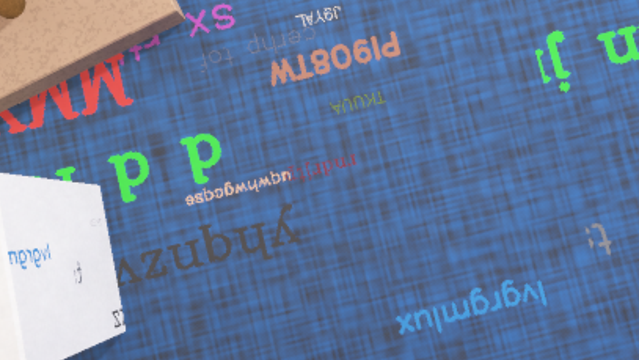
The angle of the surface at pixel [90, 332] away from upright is 0°.
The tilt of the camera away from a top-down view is 6°.
